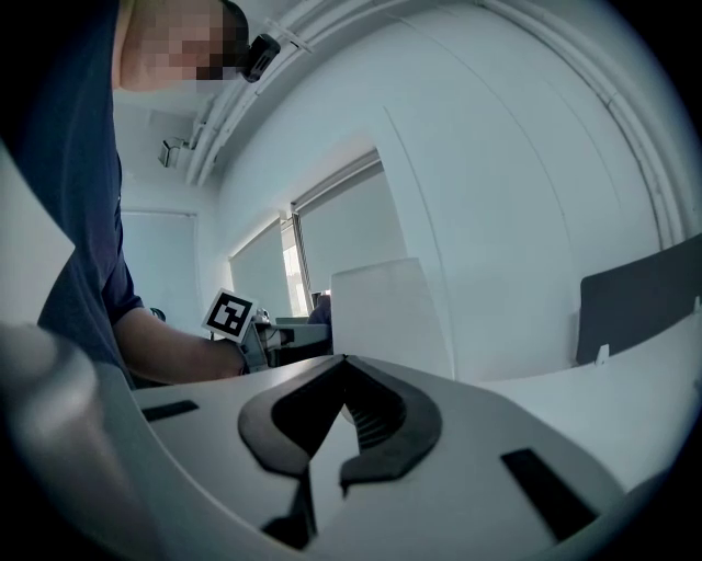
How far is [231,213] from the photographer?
4.699ft

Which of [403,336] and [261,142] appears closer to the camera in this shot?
[403,336]

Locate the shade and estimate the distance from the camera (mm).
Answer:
(349,228), 874 mm

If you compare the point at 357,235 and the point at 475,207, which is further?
the point at 357,235

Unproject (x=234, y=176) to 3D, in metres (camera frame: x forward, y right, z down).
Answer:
(1.424, -1.274, -1.095)

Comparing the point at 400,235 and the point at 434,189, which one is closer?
the point at 434,189

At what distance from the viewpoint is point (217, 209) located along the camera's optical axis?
1.732 metres

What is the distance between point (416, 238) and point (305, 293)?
843 mm

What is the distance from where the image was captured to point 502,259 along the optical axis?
1.280 ft

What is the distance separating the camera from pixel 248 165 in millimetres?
1218

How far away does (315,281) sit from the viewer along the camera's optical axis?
41.37 inches

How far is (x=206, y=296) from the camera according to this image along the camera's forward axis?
1.583 meters

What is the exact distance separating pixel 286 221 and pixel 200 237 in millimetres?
1411

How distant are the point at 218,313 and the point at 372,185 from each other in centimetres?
83.5

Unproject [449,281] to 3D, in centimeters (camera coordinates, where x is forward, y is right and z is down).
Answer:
(48.5, 31.3, 1.2)

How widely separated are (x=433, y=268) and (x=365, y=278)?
0.421 metres

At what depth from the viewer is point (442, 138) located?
1.414 ft

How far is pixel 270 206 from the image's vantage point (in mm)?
1063
